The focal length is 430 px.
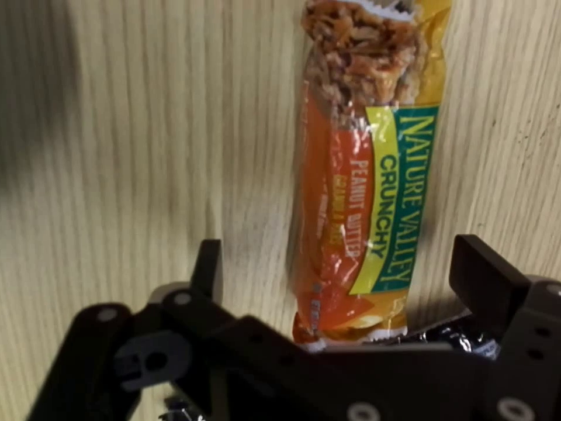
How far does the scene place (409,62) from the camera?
12.8 centimetres

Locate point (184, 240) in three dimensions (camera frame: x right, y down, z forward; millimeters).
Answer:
(-38, 12, 165)

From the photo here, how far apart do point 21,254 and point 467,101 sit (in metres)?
0.177

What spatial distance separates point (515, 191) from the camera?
17.9 centimetres

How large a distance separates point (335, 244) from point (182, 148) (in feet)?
0.209

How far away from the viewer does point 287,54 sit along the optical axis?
0.473 ft

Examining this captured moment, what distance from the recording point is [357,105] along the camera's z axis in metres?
0.129

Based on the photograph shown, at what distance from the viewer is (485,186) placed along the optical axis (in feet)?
0.578

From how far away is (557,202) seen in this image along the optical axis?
184mm

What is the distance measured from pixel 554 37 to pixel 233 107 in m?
0.117

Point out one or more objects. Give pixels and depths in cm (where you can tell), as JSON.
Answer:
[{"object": "dark wrapper", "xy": [457, 337]}, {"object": "granola bar", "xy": [364, 193], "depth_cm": 13.9}]

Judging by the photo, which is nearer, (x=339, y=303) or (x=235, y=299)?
(x=339, y=303)

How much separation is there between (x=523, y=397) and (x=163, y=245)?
0.416ft

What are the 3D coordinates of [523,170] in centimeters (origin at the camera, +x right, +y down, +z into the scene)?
(9.7, -1.6, 17.6)

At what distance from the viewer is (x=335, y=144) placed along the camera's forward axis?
13.3 cm

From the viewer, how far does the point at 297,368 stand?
0.263 feet

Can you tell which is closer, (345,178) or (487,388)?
(487,388)

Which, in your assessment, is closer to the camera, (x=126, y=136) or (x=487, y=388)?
(x=487, y=388)
